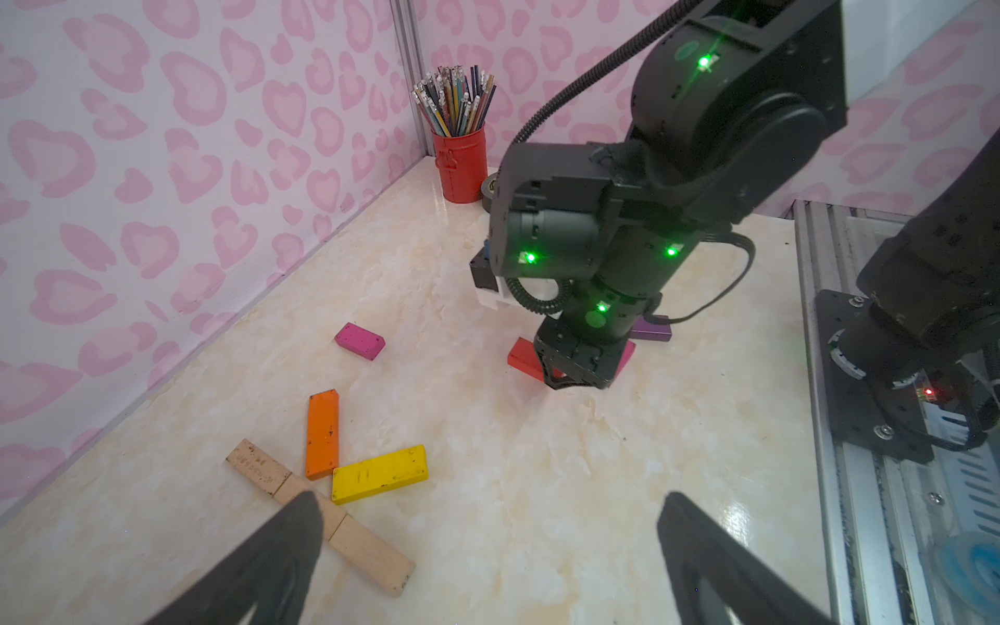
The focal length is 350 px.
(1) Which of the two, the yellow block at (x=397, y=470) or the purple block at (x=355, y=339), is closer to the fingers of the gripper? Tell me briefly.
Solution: That's the yellow block.
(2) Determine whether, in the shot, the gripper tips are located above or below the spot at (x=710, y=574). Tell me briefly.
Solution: In the shot, the gripper tips are above the spot at (x=710, y=574).
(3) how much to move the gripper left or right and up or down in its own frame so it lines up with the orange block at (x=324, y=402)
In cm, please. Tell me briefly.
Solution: It's 18.6 cm left and 17.8 cm down.
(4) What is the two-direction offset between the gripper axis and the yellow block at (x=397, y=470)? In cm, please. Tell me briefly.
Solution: The gripper should go 9.0 cm left and 19.7 cm down.
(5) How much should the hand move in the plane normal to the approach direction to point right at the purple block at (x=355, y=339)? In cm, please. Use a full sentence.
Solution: It's 17.2 cm left and 14.8 cm down in the gripper's frame.
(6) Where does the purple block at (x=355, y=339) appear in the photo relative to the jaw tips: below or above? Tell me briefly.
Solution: The purple block at (x=355, y=339) appears above the jaw tips in the photo.
